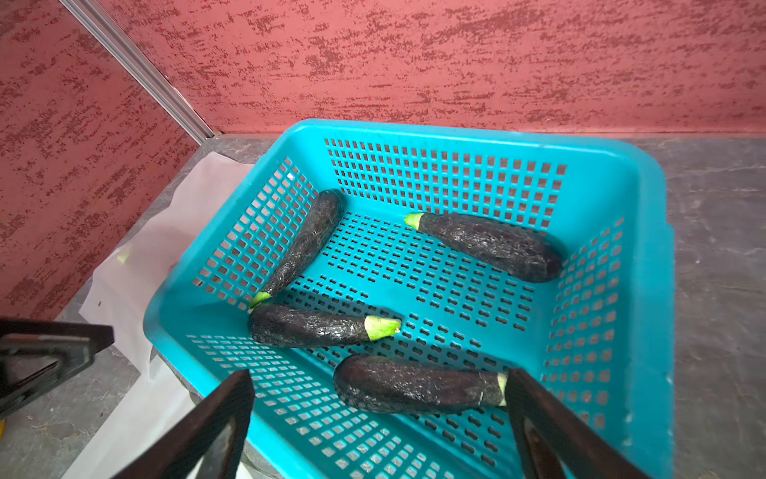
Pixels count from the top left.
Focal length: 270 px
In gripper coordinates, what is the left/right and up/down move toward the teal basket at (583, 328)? It's 13.4 centimetres to the right and 4.3 centimetres down.
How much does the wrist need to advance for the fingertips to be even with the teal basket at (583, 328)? Around 7.1 centimetres to go.
